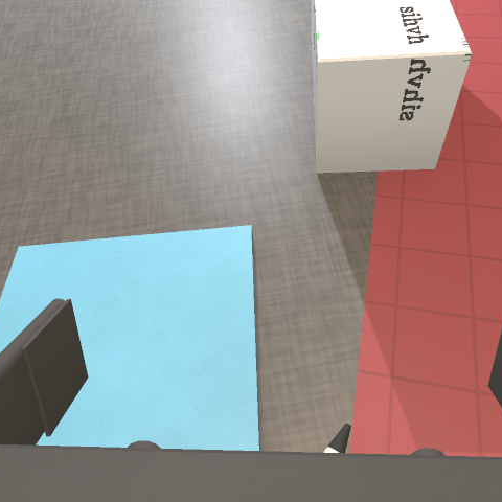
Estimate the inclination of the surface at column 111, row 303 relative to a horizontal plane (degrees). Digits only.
0
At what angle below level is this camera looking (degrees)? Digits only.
54
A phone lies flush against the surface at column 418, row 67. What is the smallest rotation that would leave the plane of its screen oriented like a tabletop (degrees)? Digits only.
90
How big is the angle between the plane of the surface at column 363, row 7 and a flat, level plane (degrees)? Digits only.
0
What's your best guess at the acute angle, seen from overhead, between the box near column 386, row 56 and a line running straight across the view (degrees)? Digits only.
87
